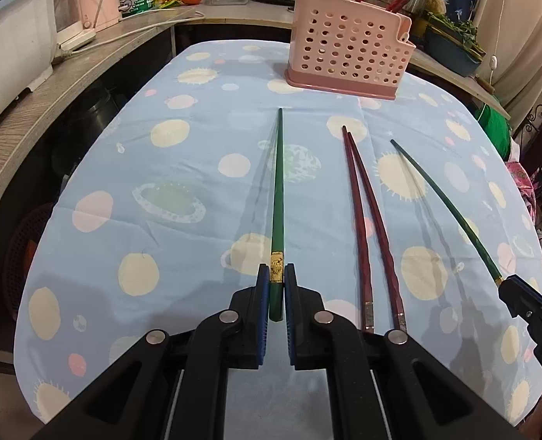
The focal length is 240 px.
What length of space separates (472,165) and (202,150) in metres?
0.37

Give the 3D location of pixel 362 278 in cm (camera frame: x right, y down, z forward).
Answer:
(6.8, 4.5, 16.6)

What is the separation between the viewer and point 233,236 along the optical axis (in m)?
0.18

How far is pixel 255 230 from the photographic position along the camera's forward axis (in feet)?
0.60

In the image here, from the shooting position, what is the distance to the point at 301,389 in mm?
125

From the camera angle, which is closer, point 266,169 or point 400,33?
point 266,169

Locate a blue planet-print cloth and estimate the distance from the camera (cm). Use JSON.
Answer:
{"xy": [182, 174], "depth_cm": 20.3}

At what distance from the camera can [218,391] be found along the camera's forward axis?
0.05 m

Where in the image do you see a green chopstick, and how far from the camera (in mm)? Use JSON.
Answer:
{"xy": [278, 197], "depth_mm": 173}

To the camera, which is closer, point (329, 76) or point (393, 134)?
point (393, 134)

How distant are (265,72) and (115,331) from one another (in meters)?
0.37

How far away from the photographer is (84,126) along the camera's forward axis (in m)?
0.35

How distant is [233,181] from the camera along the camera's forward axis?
20.4cm

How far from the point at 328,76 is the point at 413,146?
6.02 inches

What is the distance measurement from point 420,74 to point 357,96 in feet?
1.33

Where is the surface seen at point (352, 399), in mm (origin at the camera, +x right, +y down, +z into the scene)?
(20, 45, 44)

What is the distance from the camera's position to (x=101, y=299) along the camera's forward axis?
139 mm

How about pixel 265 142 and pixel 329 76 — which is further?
pixel 329 76

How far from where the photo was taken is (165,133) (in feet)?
0.75

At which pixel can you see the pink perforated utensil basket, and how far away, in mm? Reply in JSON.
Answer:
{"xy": [348, 58], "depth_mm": 261}

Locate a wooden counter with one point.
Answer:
[42, 92]
